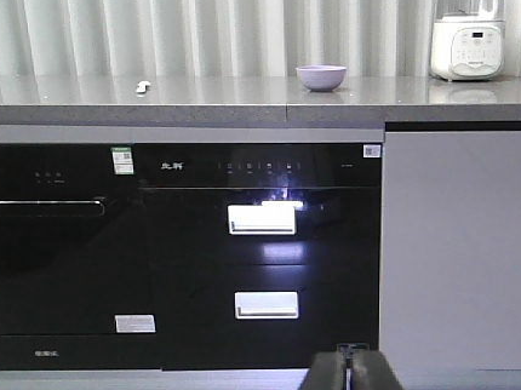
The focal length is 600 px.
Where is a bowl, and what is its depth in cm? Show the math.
Location: (319, 78)
Opposite edges: (298, 78), (343, 78)
Span in pixels = 343 - 298 = 45 px
Actual span ≈ 11.5 cm
Depth = focal length · actual span / span in pixels = 600 · 11.5 / 45 = 153.3 cm
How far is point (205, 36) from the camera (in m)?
1.926
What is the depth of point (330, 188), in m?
1.447
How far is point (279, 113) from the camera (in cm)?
136.9
